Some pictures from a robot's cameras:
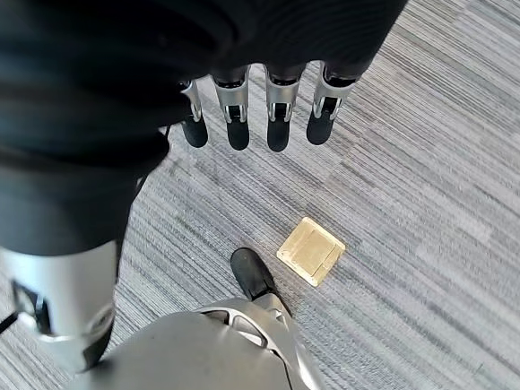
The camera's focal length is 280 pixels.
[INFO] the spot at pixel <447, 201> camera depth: 23.2 inches
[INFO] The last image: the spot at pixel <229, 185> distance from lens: 23.5 inches
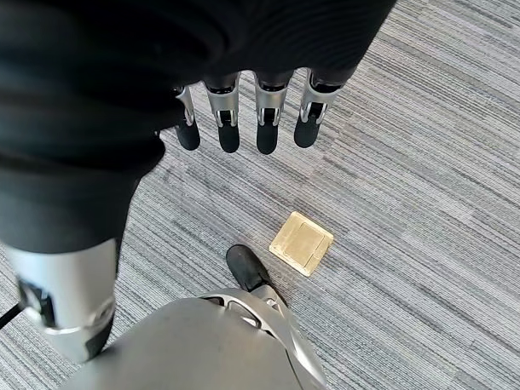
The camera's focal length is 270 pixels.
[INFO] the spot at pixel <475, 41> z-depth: 26.2 inches
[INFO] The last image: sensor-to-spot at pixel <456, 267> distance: 22.4 inches
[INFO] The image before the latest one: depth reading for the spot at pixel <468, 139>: 24.1 inches
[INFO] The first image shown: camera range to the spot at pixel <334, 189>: 23.4 inches
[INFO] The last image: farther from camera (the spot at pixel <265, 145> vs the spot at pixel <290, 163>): the spot at pixel <290, 163>
